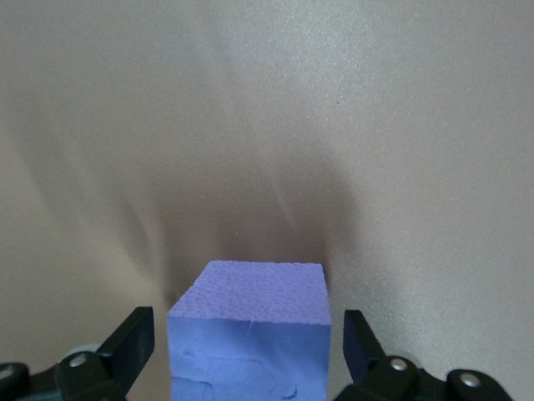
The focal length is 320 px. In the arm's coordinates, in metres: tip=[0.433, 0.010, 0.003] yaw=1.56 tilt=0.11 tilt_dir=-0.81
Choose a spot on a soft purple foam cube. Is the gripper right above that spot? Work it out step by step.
Soft purple foam cube: at (249, 327)
Going straight down, the gripper lands at: (249, 326)
Error right in the image ~ 0.007 m
Error up in the image ~ 0.026 m
Image right, in the arm's axes = (cos(yaw), sin(yaw)) = (cos(1.56), sin(1.56)) = (0.011, 1.000)
Image up, in the arm's axes = (-sin(yaw), cos(yaw)) = (-1.000, 0.011)
Move = error right * image right + error up * image up = 0.007 * (0.011, 1.000) + 0.026 * (-1.000, 0.011) = (-0.026, 0.007) m
New position = tip + move = (0.433, 0.010) + (-0.026, 0.007) = (0.407, 0.017) m
Distance to move = sqrt((-0.026)**2 + 0.007**2) = 0.027 m
Lined up (within 0.02 m)? 0.027 >= 0.02, so no
